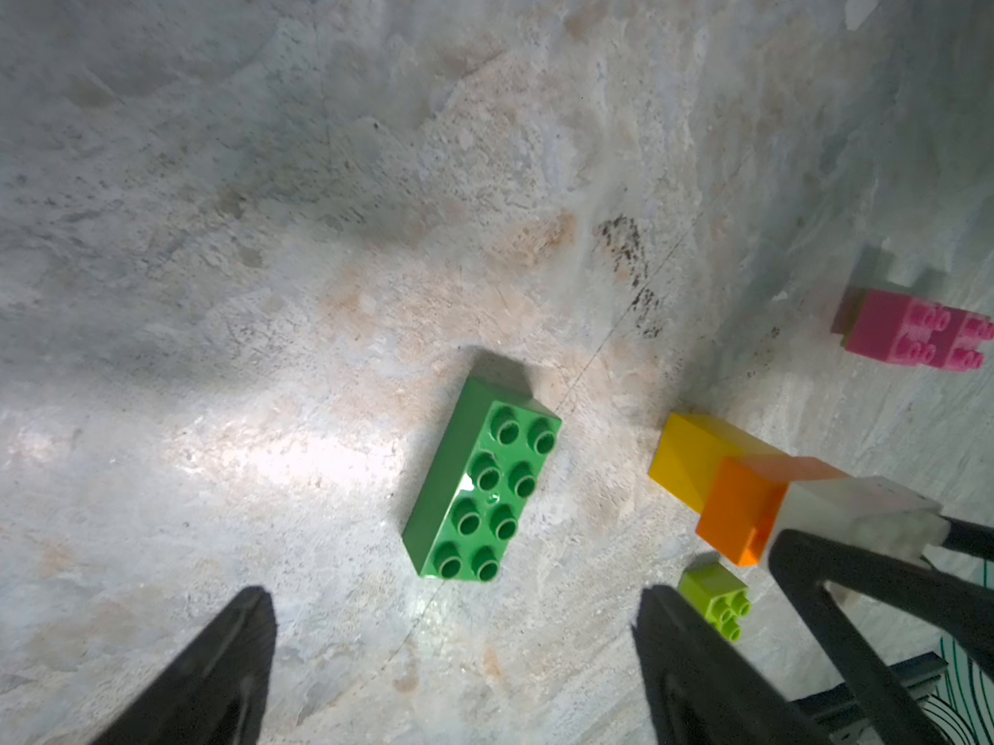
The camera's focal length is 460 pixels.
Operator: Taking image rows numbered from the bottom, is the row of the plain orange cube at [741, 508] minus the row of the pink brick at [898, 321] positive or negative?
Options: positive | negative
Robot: negative
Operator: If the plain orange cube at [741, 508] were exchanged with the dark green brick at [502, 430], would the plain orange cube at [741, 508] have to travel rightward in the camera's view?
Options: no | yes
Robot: no
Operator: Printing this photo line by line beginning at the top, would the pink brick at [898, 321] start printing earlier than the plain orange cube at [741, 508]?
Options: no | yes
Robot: yes
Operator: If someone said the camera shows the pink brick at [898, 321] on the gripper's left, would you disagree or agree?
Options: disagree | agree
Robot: disagree
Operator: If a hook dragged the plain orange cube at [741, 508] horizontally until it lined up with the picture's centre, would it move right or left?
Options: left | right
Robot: left
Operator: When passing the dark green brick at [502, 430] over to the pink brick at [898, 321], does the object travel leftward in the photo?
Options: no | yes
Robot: no
